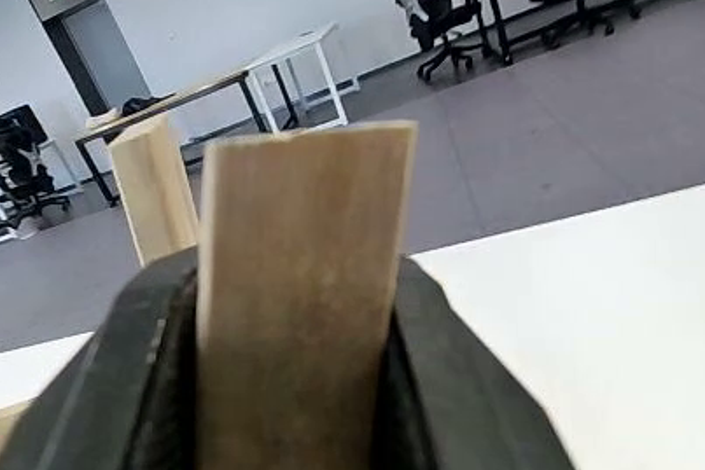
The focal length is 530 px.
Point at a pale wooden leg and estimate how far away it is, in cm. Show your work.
Location: (301, 208)
Edge pixels: (198, 340), (380, 355)
Size in the image = sqrt((380 - 198)**2 + (355 - 340)**2) = 183 px
True size ~ 2.3 cm
Distance = focal length * true size / size in the image = 530 * 2.3 / 183 = 6.7 cm
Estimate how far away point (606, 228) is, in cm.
38.9
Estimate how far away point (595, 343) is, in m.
0.307
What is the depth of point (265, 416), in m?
0.069
